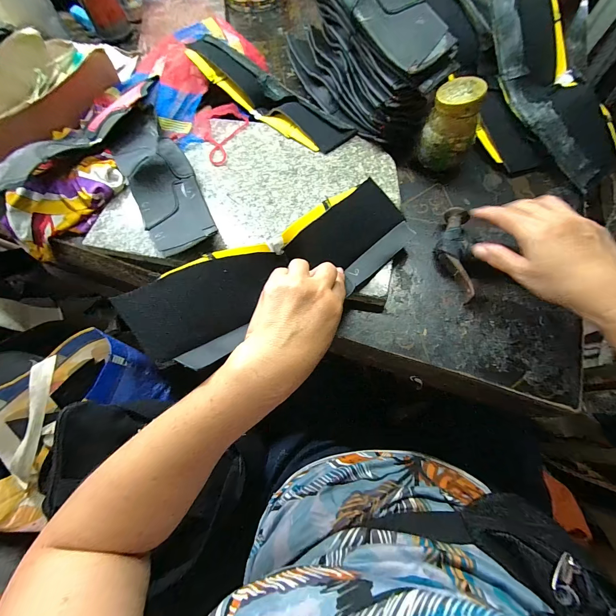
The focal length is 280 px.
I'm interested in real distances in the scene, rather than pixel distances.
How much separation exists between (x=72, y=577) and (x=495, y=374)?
38.4cm

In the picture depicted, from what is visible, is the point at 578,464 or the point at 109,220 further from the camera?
the point at 578,464

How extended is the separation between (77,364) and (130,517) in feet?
1.191

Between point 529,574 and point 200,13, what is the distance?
1029 millimetres

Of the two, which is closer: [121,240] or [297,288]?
[297,288]

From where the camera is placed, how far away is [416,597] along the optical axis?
19.7 cm

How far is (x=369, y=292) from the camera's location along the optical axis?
1.075 feet

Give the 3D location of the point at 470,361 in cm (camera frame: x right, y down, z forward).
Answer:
(17.5, 5.7, 30.6)

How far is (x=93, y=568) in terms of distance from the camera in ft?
0.647

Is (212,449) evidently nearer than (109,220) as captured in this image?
Yes

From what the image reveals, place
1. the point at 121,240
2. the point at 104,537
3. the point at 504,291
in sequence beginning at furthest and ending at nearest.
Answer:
the point at 121,240 → the point at 504,291 → the point at 104,537

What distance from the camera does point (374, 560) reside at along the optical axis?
0.238m

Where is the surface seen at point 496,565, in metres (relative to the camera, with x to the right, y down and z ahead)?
(0.169, 0.230, 0.254)

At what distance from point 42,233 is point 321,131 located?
0.428 metres

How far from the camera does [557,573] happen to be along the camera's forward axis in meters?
0.254

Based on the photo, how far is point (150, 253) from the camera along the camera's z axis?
0.365m

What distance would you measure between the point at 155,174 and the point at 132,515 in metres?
0.391

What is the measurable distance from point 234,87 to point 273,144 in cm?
12.3

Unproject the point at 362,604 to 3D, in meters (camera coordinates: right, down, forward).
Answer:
(0.038, 0.203, 0.195)

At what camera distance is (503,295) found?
13.08 inches

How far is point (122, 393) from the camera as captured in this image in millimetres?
426

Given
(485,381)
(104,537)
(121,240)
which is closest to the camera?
(104,537)

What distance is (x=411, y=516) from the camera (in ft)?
0.951
